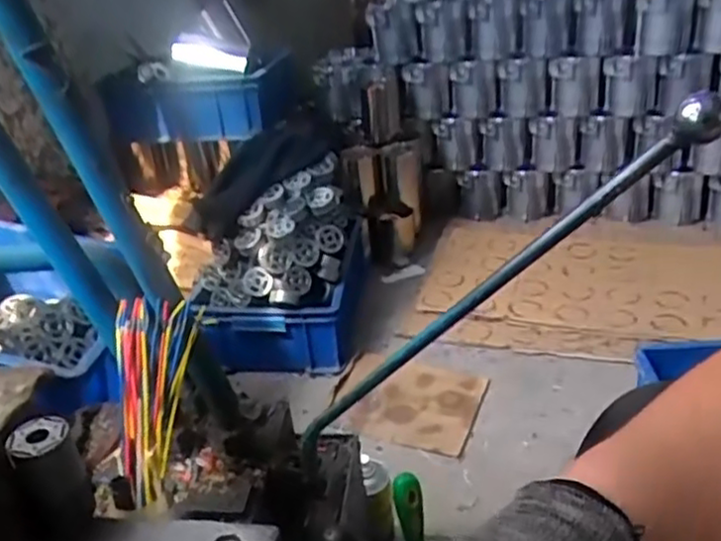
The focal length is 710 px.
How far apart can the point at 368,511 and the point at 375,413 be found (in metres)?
0.383

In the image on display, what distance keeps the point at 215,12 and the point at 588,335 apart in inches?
45.60

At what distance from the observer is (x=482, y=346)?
1.346m

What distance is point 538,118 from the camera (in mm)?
1827

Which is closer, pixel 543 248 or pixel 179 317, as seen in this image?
pixel 543 248

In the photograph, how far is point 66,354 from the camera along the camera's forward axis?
993mm

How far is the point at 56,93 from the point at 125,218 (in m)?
0.098

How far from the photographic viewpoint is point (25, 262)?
58.1cm

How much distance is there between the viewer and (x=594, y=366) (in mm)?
1287

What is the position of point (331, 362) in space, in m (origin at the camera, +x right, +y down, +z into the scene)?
(-0.055, 0.172, 1.321)

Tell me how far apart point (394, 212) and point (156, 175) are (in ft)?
2.004

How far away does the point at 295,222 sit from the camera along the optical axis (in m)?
1.288

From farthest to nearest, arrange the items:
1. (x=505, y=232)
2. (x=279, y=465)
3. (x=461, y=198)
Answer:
(x=461, y=198)
(x=505, y=232)
(x=279, y=465)

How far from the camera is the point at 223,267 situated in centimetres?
132.5

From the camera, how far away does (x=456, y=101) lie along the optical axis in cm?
184.4

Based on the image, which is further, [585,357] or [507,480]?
[585,357]

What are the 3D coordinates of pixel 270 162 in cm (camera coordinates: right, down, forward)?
(-16.8, -20.1, 131.8)

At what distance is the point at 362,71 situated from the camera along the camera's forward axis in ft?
5.795

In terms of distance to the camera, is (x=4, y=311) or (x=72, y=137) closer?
(x=72, y=137)

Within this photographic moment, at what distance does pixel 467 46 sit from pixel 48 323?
4.398ft

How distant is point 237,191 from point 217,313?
8.93 inches

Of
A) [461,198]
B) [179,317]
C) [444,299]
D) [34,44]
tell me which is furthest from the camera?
[461,198]

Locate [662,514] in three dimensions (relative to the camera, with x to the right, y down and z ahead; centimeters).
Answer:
(12.7, 10.3, 29.7)
